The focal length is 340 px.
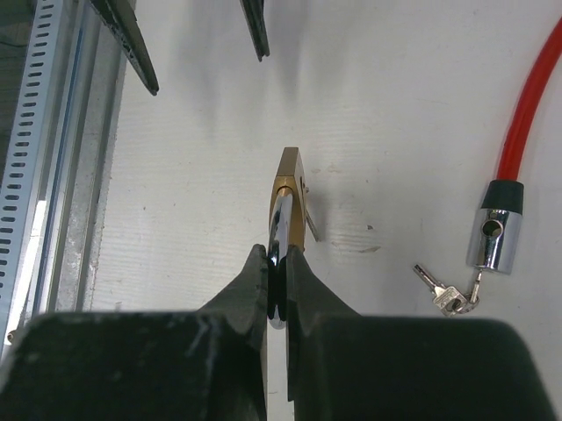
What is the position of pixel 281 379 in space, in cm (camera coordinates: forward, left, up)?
(25.1, 0.1, -12.3)

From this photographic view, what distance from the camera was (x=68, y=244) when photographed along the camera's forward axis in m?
0.314

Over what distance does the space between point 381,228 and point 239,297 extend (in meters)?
0.184

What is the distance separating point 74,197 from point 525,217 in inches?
14.73

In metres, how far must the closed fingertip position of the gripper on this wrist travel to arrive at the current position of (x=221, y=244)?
0.137

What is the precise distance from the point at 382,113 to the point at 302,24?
106 mm

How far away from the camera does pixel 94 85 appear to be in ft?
1.098

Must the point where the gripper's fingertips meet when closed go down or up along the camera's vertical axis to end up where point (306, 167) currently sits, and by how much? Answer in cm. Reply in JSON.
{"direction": "up", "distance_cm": 5.3}

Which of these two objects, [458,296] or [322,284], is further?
[458,296]

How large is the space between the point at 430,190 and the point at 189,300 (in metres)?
0.205

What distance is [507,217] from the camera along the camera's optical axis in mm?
212

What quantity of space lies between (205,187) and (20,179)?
202 mm

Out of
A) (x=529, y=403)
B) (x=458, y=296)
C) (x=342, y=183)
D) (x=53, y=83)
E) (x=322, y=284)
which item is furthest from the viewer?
(x=53, y=83)

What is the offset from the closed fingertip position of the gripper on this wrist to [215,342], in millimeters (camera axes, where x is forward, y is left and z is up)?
(-115, 5, 5)

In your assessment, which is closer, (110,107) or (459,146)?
(459,146)

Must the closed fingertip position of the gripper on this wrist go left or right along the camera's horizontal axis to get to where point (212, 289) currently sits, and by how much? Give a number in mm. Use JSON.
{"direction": "left", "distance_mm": 55}

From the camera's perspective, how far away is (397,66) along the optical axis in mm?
267

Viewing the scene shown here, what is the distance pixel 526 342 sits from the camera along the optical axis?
220 mm

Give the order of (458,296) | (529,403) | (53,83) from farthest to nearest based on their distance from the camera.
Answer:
(53,83) → (458,296) → (529,403)

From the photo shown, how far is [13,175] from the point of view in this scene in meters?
0.340

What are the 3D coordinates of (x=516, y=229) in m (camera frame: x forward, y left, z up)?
(0.212, -0.147, -0.010)

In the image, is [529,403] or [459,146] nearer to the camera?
[529,403]

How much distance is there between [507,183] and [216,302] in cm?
21.3

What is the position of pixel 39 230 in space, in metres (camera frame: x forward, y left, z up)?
(0.323, 0.232, -0.017)

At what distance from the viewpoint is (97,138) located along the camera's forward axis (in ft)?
1.063

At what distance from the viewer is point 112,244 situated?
0.300 m

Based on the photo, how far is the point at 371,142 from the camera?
26.2cm
